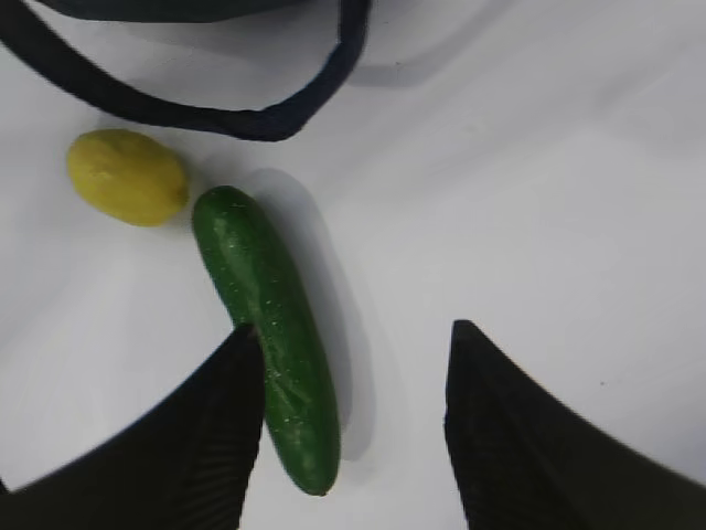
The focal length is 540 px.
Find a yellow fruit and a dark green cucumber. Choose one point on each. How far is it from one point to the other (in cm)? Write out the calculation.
Yellow fruit: pixel (127, 178), depth ≈ 30.2 cm
Dark green cucumber: pixel (255, 277), depth ≈ 28.8 cm
Gap in the image plane ≈ 9.1 cm
Depth gap = 30.2 - 28.8 = 1.4 cm
Total distance = √(gap in the image plane² + depth gap²) = √(9.1² + 1.4²) = 9.2 cm
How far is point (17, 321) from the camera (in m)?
0.351
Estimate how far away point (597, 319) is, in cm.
29.6
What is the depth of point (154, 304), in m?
0.335
